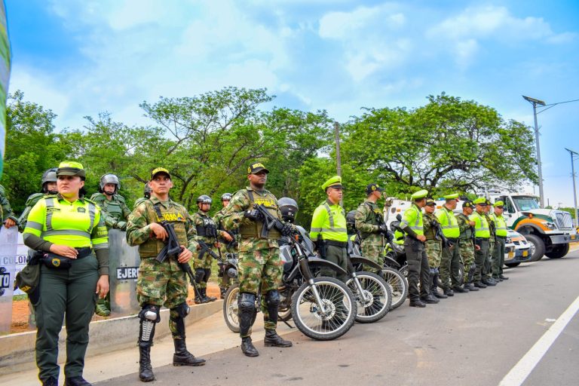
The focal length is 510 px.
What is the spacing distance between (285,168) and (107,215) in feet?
110

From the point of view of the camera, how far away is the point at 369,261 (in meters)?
7.57

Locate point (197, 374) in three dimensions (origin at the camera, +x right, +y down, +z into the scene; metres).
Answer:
(-0.86, 1.70, 4.79)

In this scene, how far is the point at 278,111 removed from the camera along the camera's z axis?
114 ft

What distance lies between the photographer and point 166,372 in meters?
4.89

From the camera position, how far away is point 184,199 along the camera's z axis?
31.4m

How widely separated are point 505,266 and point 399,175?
15.3 m

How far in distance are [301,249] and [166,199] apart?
6.31ft

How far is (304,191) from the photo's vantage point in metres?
37.8

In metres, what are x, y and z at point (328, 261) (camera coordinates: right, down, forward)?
(0.50, 0.88, 6.55)

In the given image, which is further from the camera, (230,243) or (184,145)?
(184,145)

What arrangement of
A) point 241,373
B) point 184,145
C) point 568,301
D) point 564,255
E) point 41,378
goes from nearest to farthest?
point 41,378
point 241,373
point 568,301
point 564,255
point 184,145

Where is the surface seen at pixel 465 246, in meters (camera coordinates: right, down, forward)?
(3.69, 1.13, 10.73)

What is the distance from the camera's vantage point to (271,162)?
37375 millimetres

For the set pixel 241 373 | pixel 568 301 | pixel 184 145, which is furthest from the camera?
pixel 184 145

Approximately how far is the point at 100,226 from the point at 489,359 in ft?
12.7

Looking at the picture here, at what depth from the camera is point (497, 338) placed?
5.86m

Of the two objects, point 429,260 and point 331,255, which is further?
point 429,260

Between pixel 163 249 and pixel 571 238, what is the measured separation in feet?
59.6

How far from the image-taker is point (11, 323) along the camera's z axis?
6.77 m

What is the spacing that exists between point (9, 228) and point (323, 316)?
402 cm

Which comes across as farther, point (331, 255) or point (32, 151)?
point (32, 151)

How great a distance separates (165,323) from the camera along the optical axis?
698 cm
